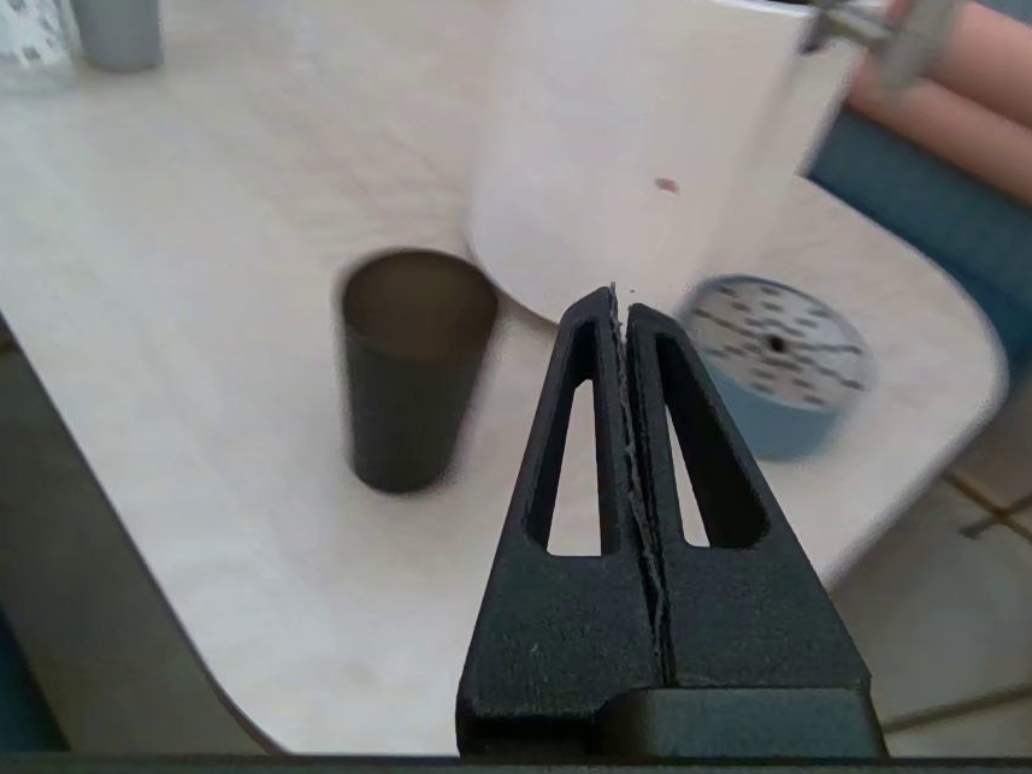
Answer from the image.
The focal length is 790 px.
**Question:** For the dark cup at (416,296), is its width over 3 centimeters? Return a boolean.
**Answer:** True

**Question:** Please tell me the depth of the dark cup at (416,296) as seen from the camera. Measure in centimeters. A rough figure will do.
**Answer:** 39 centimeters

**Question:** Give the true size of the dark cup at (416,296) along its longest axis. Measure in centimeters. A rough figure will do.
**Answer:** 12 centimeters

